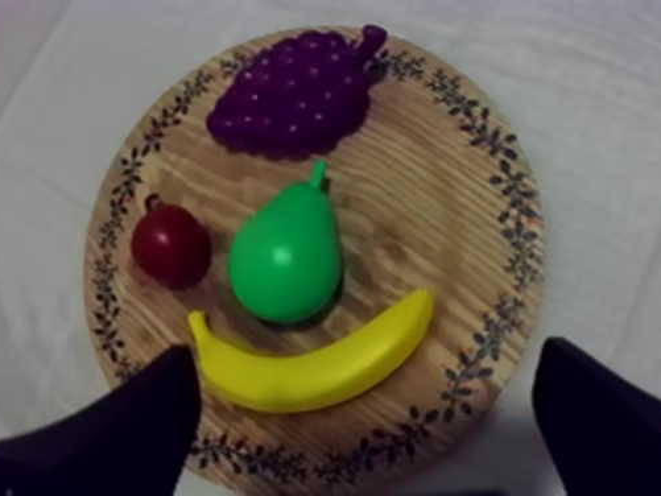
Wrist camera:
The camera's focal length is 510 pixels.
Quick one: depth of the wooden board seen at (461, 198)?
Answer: About 31.2 centimetres from the camera.
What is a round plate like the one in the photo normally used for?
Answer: Serving or holding food
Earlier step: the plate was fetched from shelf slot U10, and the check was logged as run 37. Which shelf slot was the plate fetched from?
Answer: Slot U10
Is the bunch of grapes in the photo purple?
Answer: Yes, the bunch of grapes is purple.
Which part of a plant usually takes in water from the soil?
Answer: The roots
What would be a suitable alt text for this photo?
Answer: Four pieces of shiny, fake-looking fruit sit on a round wooden plate with a leafy border.
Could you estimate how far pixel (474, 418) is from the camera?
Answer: About 27.6 centimetres from the camera.
